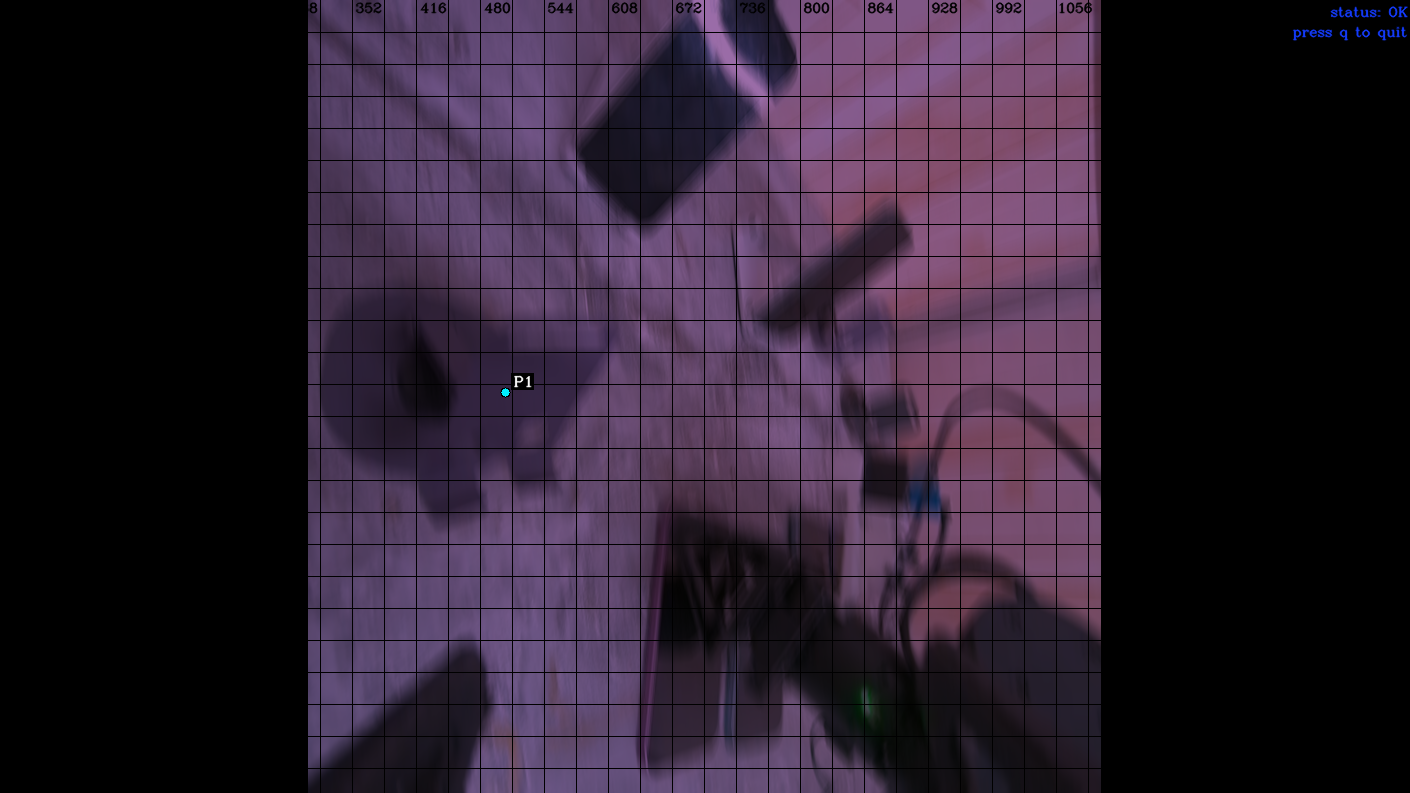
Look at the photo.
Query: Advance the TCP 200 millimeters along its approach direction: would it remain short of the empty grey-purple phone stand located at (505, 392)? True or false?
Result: false
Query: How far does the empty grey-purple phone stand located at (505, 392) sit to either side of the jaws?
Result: left 68 millimeters
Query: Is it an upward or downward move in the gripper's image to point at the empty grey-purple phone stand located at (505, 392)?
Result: up
